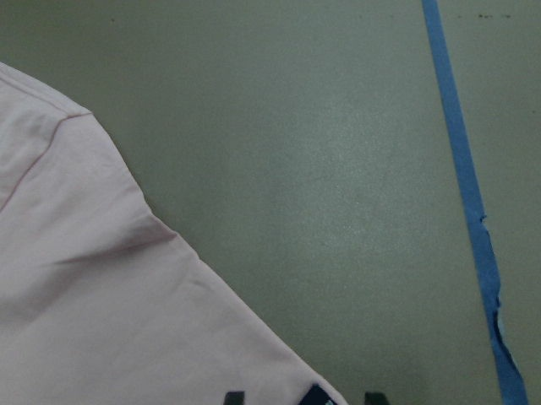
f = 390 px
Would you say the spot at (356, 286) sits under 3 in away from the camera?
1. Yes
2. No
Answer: 2. No
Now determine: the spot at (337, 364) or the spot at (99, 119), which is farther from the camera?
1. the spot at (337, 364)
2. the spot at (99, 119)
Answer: 2. the spot at (99, 119)
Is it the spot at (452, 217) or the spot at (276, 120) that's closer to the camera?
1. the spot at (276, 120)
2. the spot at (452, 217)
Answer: 2. the spot at (452, 217)
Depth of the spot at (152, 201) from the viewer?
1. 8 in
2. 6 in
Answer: 1. 8 in
